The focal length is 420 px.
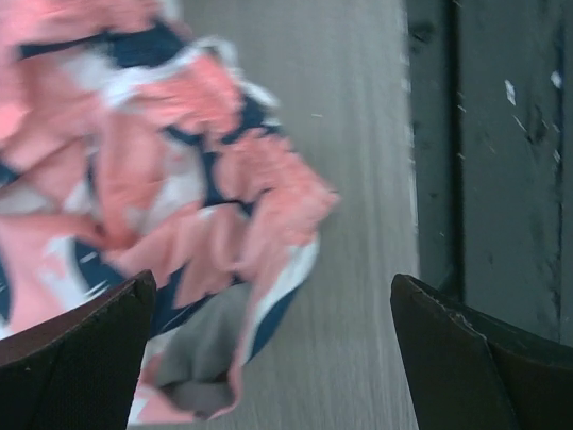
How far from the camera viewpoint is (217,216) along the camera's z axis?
0.788 feet

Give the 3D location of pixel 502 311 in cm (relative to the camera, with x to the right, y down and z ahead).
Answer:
(14.3, 6.4, 27.2)

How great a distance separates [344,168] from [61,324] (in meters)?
0.206

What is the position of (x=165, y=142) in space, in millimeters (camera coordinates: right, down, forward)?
(-67, -40, 232)

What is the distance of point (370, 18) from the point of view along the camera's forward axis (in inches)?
10.33

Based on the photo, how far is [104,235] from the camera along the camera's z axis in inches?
9.58

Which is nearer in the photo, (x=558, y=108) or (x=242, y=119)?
(x=242, y=119)

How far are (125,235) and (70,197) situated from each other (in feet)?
0.136

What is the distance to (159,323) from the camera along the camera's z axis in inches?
9.47

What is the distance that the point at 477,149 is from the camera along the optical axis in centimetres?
26.5

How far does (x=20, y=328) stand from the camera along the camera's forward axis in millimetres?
223

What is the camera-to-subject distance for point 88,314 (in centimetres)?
10.1

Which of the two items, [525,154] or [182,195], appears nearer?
[182,195]

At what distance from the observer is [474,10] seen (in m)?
0.257

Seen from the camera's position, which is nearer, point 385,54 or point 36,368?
point 36,368

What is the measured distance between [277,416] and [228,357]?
82mm

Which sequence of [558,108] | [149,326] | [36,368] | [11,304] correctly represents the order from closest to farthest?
1. [36,368]
2. [149,326]
3. [11,304]
4. [558,108]

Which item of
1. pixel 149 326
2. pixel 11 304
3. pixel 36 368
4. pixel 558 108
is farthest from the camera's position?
pixel 558 108

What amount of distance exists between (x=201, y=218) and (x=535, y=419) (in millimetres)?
199

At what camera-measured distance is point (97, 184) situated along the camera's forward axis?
236 mm

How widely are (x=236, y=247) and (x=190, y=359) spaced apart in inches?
2.89

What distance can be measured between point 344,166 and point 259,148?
0.067 metres

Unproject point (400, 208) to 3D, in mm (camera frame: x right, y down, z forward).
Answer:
(74, -4, 272)
